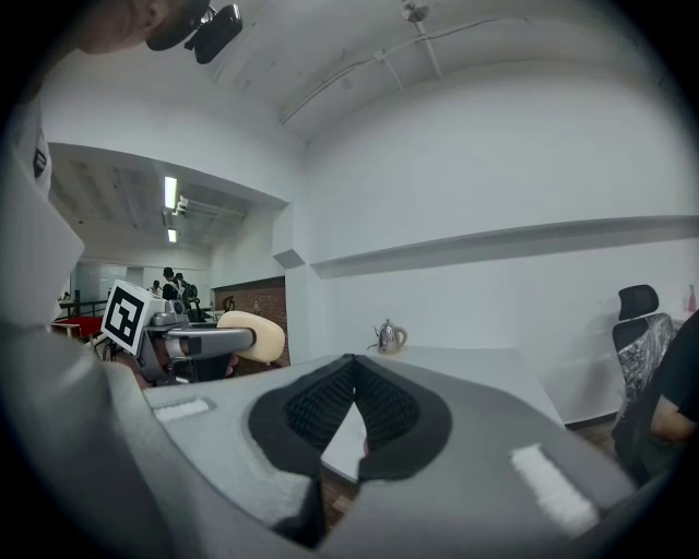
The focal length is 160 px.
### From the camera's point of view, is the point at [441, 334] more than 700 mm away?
Yes

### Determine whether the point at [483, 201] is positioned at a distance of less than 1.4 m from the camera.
Yes

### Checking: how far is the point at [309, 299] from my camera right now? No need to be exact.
148 cm

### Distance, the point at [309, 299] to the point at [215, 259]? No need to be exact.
498 cm

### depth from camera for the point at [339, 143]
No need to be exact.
138 cm

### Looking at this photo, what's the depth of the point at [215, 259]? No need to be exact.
440 cm

